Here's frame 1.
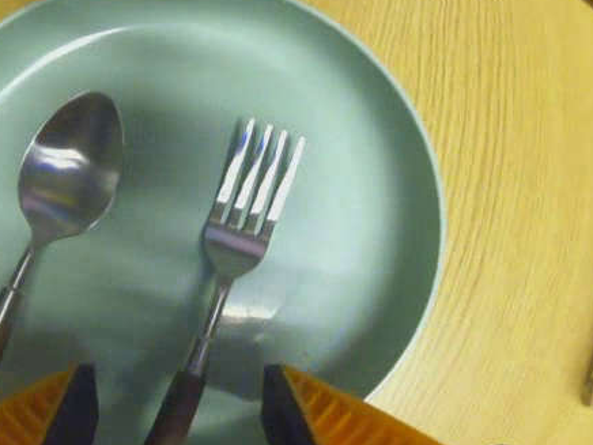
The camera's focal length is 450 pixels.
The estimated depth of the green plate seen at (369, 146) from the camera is 181 mm.
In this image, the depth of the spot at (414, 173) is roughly 172 mm.
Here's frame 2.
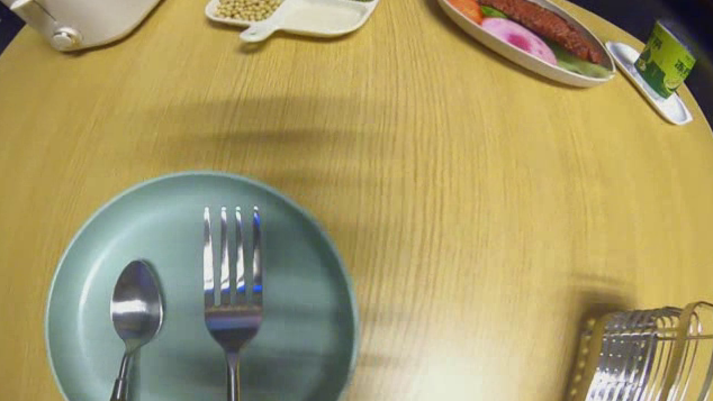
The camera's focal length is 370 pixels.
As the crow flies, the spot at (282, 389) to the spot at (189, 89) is 283 mm.
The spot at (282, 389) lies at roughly 185 mm from the camera.
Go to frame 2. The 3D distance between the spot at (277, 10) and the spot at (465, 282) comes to 313 mm.
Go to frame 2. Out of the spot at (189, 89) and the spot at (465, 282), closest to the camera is the spot at (465, 282).
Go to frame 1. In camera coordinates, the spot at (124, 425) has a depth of 146 mm.
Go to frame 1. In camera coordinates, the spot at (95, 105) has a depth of 158 mm.
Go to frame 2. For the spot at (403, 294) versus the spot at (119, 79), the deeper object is the spot at (119, 79).
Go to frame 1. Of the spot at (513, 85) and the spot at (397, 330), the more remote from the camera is the spot at (513, 85).
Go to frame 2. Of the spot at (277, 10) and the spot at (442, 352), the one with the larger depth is the spot at (277, 10).
